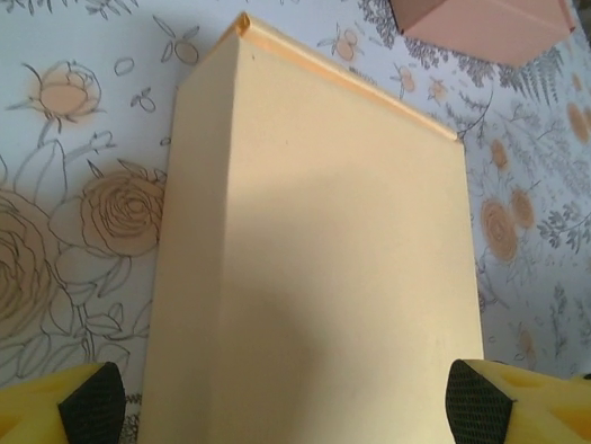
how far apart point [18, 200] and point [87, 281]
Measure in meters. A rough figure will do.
0.03 m
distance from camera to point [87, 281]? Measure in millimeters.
118 mm
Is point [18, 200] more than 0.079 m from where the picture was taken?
Yep
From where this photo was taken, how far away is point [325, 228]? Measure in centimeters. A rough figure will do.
12 cm
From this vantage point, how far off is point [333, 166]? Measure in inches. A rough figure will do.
5 in
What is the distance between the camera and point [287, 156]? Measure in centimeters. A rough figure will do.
12 cm
